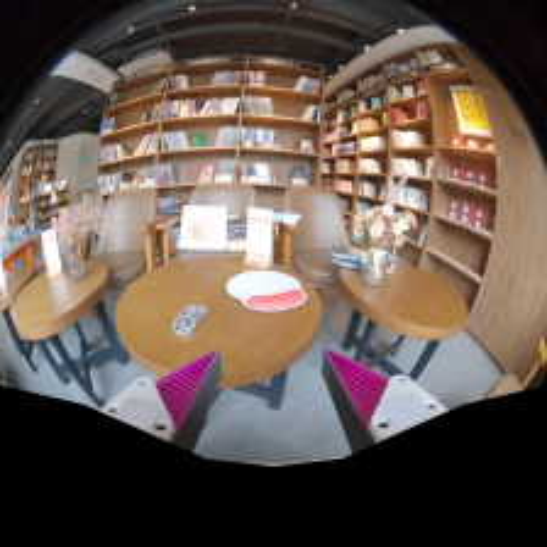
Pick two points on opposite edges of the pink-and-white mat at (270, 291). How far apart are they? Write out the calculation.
True size ≈ 22.6 cm
Edge pixels: (228, 291), (304, 291)
Size in the image = 304 - 228 = 76 px
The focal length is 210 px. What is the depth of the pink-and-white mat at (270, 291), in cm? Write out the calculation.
Depth = focal length · true size / size in the image = 210 · 22.6 / 76 = 62.4 cm
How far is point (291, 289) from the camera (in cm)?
66.7
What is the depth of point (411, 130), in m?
1.73
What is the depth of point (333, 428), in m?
0.69
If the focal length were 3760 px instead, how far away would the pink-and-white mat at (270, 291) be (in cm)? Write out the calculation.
Depth = focal length · true size / size in the image = 3760 · 22.6 / 76 = 1118.1 cm
